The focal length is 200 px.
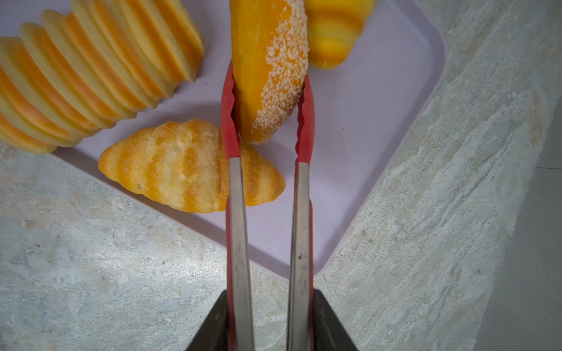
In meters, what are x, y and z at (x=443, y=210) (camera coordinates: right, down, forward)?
(0.207, 0.023, 0.236)

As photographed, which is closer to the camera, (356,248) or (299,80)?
(299,80)

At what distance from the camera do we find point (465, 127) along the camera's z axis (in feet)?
0.730

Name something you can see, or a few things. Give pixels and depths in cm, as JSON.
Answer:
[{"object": "crumb-coated orange loaf", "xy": [269, 69], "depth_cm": 12.1}]

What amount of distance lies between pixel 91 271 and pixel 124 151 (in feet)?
0.398

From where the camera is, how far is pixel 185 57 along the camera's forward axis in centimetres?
13.9

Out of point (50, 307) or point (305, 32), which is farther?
point (50, 307)

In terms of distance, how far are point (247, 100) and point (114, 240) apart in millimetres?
168

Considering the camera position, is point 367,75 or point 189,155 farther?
point 367,75

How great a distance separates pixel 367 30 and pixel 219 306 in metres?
0.239

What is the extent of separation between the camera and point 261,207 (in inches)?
7.67

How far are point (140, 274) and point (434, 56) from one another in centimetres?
35.0

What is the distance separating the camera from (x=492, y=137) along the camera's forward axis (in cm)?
23.1

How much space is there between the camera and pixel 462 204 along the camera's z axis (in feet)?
0.785

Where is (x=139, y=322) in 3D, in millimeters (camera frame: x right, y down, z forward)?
(-130, 123, 196)

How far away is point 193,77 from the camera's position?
0.494 ft

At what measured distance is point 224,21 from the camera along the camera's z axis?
164 mm

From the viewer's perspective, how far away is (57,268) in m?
0.176
